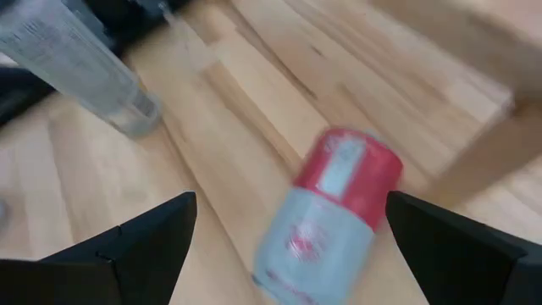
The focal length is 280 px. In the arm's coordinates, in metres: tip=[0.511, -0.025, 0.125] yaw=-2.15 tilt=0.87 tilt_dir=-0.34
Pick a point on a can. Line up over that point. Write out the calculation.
Can: at (333, 211)
Where the gripper would land: (315, 232)
Offset right in the picture ≈ 0.012 m
Offset up in the picture ≈ 0.011 m
Picture right, in the arm's axes = (cos(yaw), sin(yaw)) = (cos(-2.15), sin(-2.15)) = (-0.547, -0.837)
Picture up, in the arm's axes = (-sin(yaw), cos(yaw)) = (0.837, -0.547)
Move = offset right * picture right + offset up * picture up = 0.012 * (-0.547, -0.837) + 0.011 * (0.837, -0.547) = (0.003, -0.016) m
Goal = tip + move = (0.511, -0.025) + (0.003, -0.016) = (0.514, -0.041) m
Distance to move = sqrt(0.003^2 + (-0.016)^2) = 0.016 m
Lined up to begin with (within 0.02 m)? 0.016 < 0.02, so yes
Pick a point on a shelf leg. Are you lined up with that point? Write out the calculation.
Shelf leg: at (474, 161)
Where the gripper would land: (315, 232)
Offset right in the picture ≈ 0.125 m
Offset up in the picture ≈ 0.061 m
Picture right, in the arm's axes = (cos(yaw), sin(yaw)) = (cos(-2.15), sin(-2.15)) = (-0.547, -0.837)
Picture up, in the arm's axes = (-sin(yaw), cos(yaw)) = (0.837, -0.547)
Move = offset right * picture right + offset up * picture up = 0.125 * (-0.547, -0.837) + 0.061 * (0.837, -0.547) = (-0.017, -0.138) m
Goal = tip + move = (0.511, -0.025) + (-0.017, -0.138) = (0.494, -0.163) m
Distance to move = sqrt((-0.017)^2 + (-0.138)^2) = 0.139 m
Lined up (within 0.02 m)? 0.139 >= 0.02, so no
